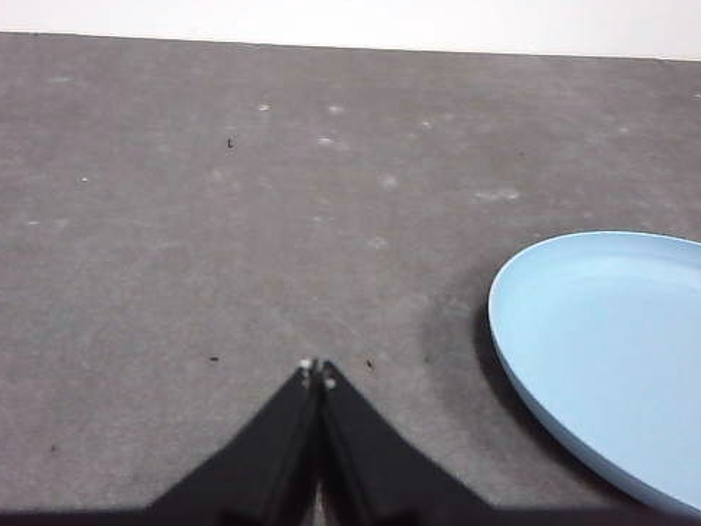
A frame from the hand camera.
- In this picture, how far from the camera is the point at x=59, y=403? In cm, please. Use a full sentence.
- In this image, the depth of the point at x=59, y=403 is roughly 27.0 cm.
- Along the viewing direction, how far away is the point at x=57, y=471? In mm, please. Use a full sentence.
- From the lens, the point at x=57, y=471 is about 243 mm away.
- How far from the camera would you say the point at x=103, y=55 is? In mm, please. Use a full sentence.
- Looking through the camera, the point at x=103, y=55 is about 655 mm away.
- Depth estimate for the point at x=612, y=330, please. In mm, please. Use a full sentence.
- The point at x=612, y=330 sits 346 mm from the camera.
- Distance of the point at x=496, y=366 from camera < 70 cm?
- Yes.
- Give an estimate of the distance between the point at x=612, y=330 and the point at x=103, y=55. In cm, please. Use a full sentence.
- The vector from the point at x=612, y=330 to the point at x=103, y=55 has a length of 55.1 cm.
